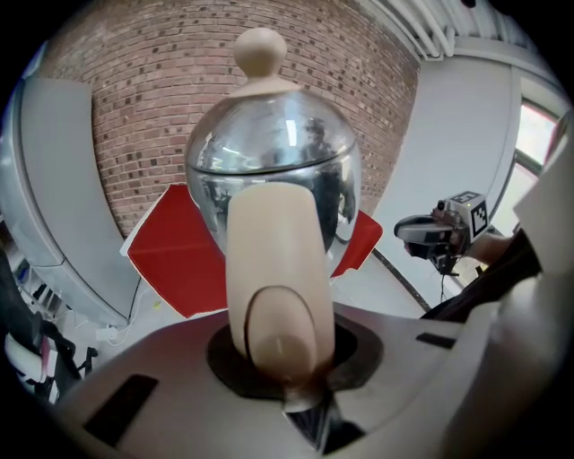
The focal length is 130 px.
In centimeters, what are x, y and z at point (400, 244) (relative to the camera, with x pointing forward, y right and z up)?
(133.1, 133.5, -17.0)

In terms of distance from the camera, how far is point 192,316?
558mm

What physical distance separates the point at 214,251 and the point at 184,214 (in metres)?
0.258

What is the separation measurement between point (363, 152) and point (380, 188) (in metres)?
0.594

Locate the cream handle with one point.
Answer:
[272, 270]

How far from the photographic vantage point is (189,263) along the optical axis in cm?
38.9

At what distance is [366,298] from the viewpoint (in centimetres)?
110.5

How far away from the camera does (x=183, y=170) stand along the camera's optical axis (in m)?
0.696

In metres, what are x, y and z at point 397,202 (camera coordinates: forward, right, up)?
(1.342, 1.313, 0.335)

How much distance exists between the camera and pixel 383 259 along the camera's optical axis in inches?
59.38

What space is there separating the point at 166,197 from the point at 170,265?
0.445 metres

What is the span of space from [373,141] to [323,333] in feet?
5.051

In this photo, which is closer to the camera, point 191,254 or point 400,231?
point 400,231

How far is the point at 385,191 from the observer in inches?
57.79

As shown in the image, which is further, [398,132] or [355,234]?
[398,132]

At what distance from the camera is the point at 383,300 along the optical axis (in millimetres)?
1095

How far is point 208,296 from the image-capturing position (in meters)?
0.516

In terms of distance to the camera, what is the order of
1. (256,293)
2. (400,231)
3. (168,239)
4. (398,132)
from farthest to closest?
(398,132) > (168,239) > (400,231) > (256,293)
